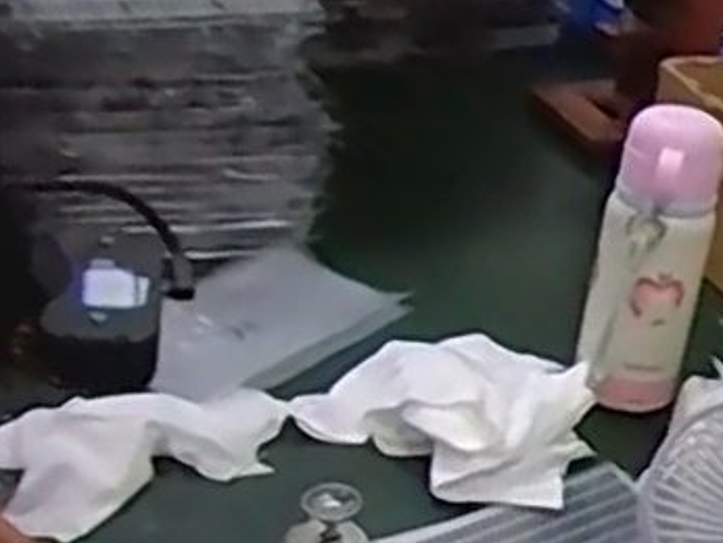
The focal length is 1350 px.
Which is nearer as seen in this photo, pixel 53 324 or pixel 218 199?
pixel 53 324

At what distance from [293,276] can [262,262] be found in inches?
1.26

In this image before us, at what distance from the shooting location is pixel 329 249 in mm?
1191

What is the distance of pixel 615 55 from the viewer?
145.6 centimetres

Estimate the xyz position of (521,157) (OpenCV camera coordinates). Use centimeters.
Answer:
(15.7, -11.2, 132.1)

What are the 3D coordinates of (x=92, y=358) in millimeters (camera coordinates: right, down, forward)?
(-108, 35, 544)

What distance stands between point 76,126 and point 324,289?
0.759ft

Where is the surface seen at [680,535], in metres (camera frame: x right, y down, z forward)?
(0.161, 0.133, 0.672)

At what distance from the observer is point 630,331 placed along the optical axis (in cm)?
91.0

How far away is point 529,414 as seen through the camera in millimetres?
864

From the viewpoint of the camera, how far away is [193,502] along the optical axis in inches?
32.51

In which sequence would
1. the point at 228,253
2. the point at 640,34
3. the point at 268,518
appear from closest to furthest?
1. the point at 268,518
2. the point at 228,253
3. the point at 640,34

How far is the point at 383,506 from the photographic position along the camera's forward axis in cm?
82.5

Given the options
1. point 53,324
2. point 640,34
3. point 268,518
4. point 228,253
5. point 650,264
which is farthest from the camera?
point 640,34

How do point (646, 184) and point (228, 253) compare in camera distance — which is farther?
point (228, 253)

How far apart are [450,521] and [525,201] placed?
0.577 m

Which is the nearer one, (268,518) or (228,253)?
(268,518)

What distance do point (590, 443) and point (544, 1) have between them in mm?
839

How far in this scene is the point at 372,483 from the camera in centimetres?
84.6

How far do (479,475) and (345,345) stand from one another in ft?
0.645

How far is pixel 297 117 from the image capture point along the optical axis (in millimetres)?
1134

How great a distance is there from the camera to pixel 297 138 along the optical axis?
113.0 cm

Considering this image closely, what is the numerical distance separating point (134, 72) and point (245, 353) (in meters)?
0.239
